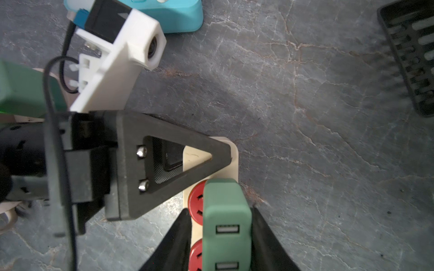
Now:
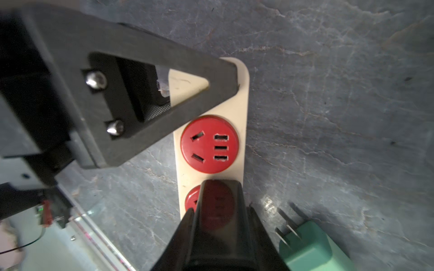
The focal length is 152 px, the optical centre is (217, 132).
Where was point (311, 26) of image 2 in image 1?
[333, 158]
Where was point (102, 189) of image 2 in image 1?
[61, 266]
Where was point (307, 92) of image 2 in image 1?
[326, 204]
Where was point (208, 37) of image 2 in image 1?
[251, 137]
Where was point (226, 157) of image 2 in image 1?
moved
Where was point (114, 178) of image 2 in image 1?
[91, 254]
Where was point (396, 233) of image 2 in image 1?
out of view
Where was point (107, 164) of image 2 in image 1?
moved
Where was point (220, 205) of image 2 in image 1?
moved
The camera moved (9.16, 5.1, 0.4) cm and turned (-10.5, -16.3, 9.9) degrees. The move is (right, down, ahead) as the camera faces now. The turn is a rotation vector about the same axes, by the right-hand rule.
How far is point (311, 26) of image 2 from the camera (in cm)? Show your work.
In image 1: (333, 158)
Lens distortion: small, but non-square pixels can throw off triangulation
Depth by eye: about 11.7 cm
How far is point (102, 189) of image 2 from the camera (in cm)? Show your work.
In image 1: (61, 266)
Lens distortion: small, but non-square pixels can throw off triangulation
Depth by eye: about 25.7 cm
